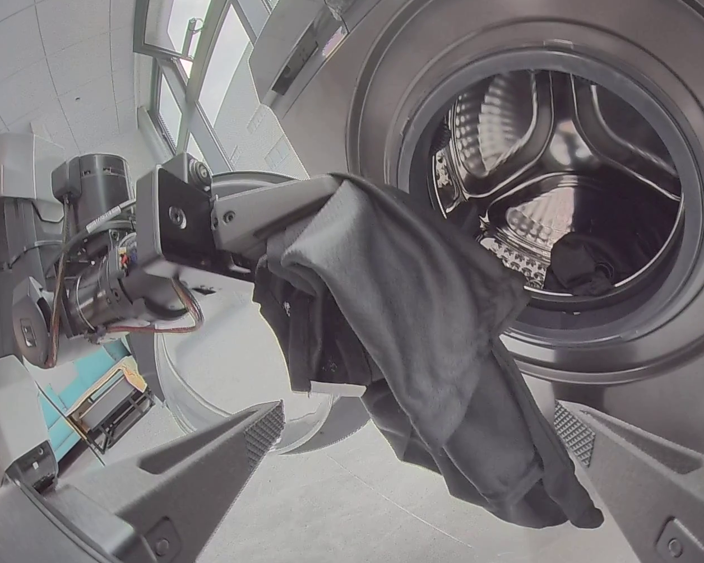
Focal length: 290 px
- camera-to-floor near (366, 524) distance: 53 centimeters
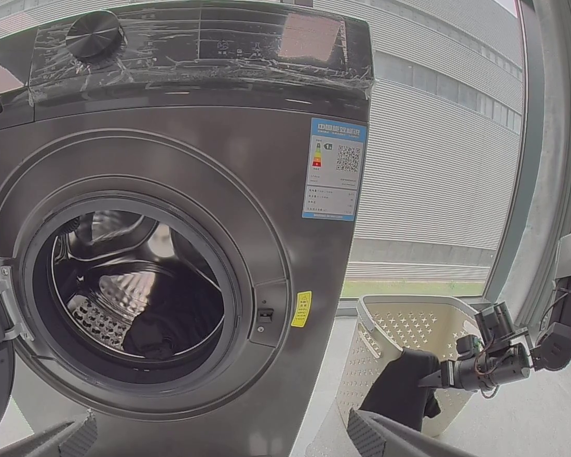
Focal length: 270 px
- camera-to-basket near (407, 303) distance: 76 centimeters
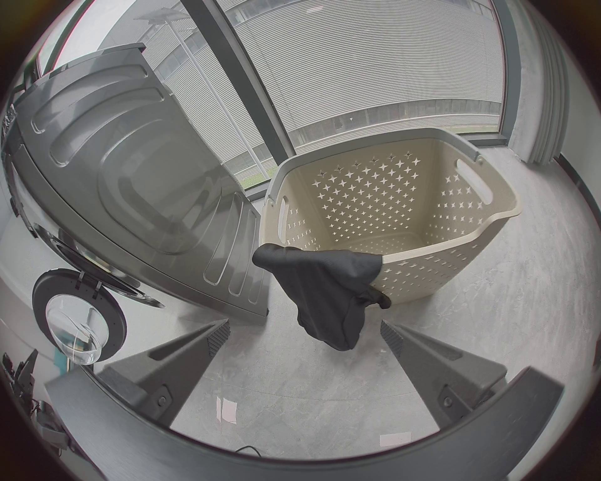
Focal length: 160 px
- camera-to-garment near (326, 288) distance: 19 centimeters
